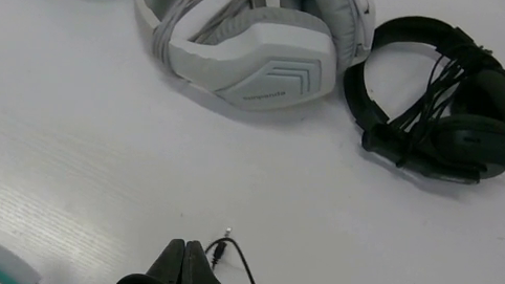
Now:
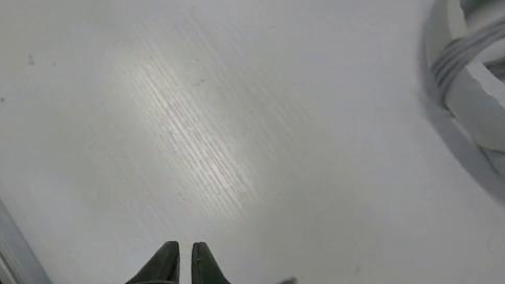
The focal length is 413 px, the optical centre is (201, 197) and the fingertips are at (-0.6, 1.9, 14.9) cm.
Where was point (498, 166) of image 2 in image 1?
[229, 98]
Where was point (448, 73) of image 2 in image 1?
[163, 52]
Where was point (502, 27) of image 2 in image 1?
[177, 10]
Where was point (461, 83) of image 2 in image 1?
[174, 54]
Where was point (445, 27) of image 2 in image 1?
[146, 24]
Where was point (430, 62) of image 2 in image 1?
[150, 50]
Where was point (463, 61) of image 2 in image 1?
[166, 40]
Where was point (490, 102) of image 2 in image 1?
[195, 57]
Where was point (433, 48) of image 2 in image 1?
[148, 41]
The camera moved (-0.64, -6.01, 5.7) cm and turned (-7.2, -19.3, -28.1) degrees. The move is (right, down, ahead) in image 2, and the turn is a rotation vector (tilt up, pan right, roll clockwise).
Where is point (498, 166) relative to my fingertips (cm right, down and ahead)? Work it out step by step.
Match in image 1: (229, 98)
Lens distortion: small
Corrected for the turn = (229, 98) rotated by (7.2, 19.3, 28.1) degrees = (442, 95)
Disparity in y = 95 − 166 = -71 px
Pixels from centre = 95 − 197 = -102 px
Depth = (focal length × move down − pixels from centre × move ahead) ÷ disparity = (413 × (-6.01) − (-102) × 5.7) ÷ (-71) = (-2482.13 − (-581.4)) ÷ (-71) = -1900.73 ÷ (-71) = 26.8 cm
Right of the camera ≈ 19.6 cm
Down from the camera ≈ -2.1 cm
Offset = (right, down, depth) − fingertips = (19.6, -2.1, 26.8) − (-0.6, 1.9, 14.9) = (20.2, -4.0, 11.9) cm
Between the fingers? no
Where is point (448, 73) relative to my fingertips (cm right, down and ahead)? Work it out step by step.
Match in image 1: (163, 52)
Lens distortion: small
Corrected for the turn = (163, 52) rotated by (7.2, 19.3, 28.1) degrees = (397, 17)
Disparity in y = 17 − 73 = -56 px
Pixels from centre = 17 − 197 = -180 px
Depth = (focal length × move down − pixels from centre × move ahead) ÷ disparity = (413 × (-6.01) − (-180) × 5.7) ÷ (-56) = (-2482.13 − (-1026)) ÷ (-56) = -1456.13 ÷ (-56) = 26.0 cm
Right of the camera ≈ 15.9 cm
Down from the camera ≈ -7.8 cm
Offset = (right, down, depth) − fingertips = (15.9, -7.8, 26.0) − (-0.6, 1.9, 14.9) = (16.5, -9.7, 11.1) cm
Between the fingers? no
